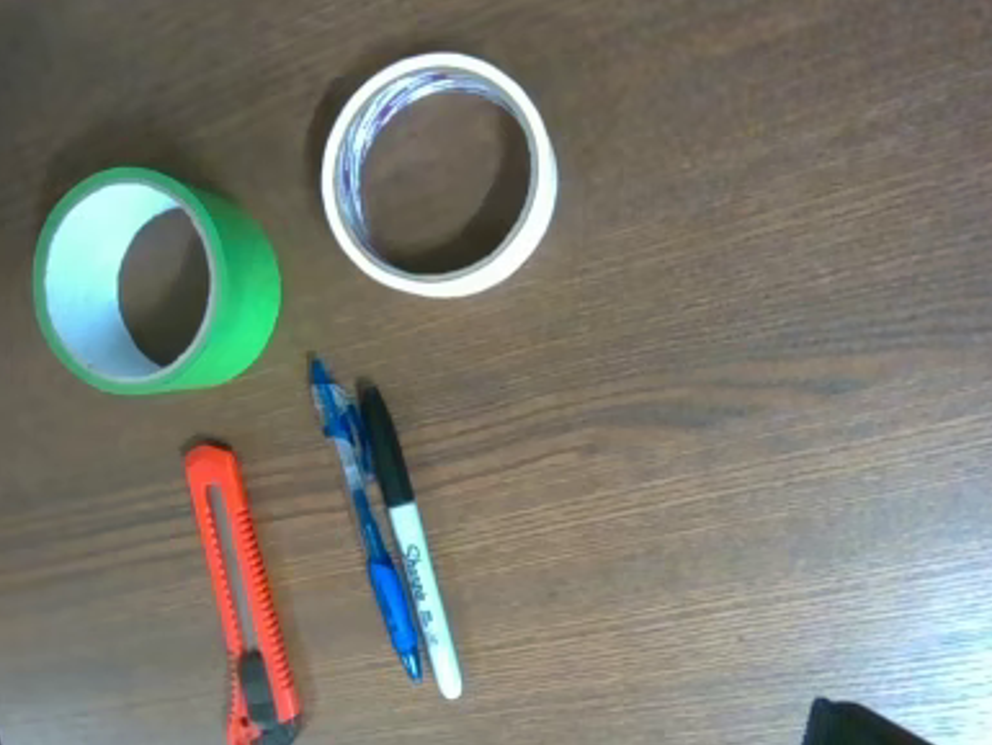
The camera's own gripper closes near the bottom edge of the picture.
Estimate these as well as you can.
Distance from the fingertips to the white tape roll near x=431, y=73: 289 mm.
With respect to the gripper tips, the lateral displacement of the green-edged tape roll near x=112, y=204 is 128 mm to the left.
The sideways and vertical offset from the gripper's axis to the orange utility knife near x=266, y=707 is 67 mm to the left and 200 mm down.
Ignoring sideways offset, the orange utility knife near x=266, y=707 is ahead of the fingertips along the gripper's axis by 221 mm.
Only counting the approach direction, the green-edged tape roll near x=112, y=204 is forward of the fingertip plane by 287 mm.
